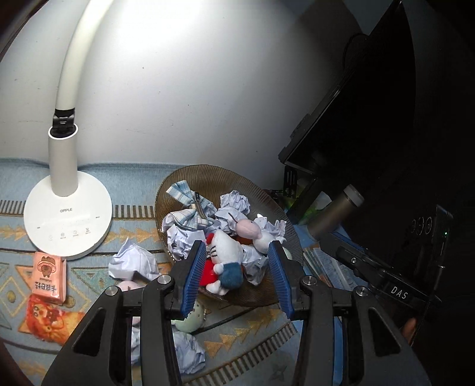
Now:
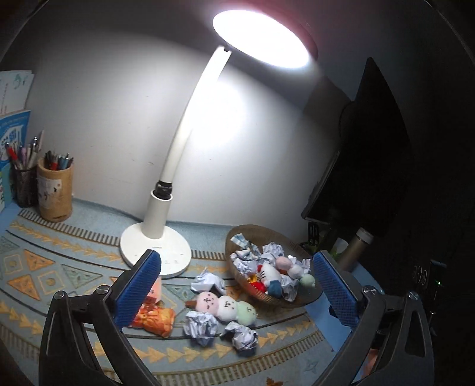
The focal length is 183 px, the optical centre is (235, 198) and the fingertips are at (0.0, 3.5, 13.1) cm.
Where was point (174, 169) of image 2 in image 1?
[75, 87]
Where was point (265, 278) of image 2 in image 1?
[216, 259]
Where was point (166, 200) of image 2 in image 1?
[66, 138]
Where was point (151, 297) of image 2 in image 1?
[53, 298]
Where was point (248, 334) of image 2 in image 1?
[190, 352]
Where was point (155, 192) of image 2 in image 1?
[53, 128]
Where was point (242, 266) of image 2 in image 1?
[179, 239]
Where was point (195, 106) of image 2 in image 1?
out of view
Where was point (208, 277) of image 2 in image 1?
[129, 257]
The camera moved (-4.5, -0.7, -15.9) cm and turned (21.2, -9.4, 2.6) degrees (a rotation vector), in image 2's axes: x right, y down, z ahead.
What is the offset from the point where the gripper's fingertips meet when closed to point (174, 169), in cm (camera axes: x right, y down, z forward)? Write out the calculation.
In image 1: (75, 87)
Lens distortion: too large to triangulate
Depth ~ 33.0 cm
Right of the camera ~ -11.6 cm
Down from the camera ~ -5.5 cm
From the fingertips = (right, down, depth) - fingertips = (-11.6, -5.5, 33.0) - (0.0, 3.5, 13.1) = (-11.6, -9.0, 19.9) cm
Between the fingers? no
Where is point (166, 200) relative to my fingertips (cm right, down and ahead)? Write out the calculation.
In image 1: (66, 138)
Lens distortion: too large to triangulate
Depth ~ 34.4 cm
Right of the camera ~ -13.7 cm
Down from the camera ~ 0.4 cm
From the fingertips = (right, down, depth) - fingertips = (-13.7, 0.4, 34.4) - (0.0, 3.5, 13.1) = (-13.7, -3.1, 21.3) cm
Between the fingers? no
